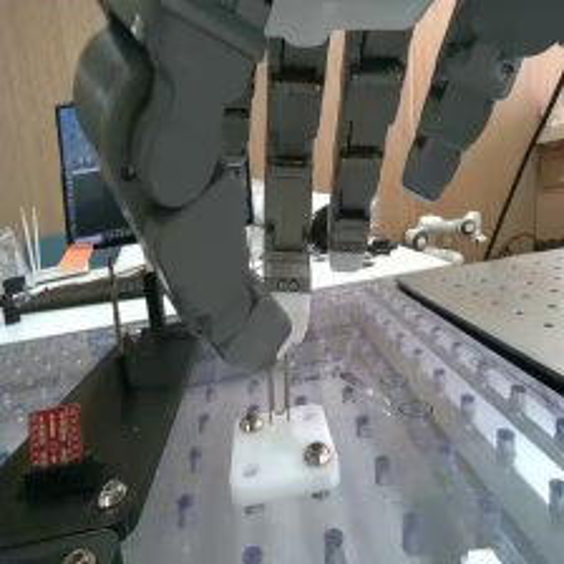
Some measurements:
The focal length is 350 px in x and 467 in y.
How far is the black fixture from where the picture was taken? 7.0 inches.
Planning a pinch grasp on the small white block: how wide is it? Around 1.5 inches, I'd say.
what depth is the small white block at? Close to 4.8 inches.
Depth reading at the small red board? It's about 5.3 inches away.
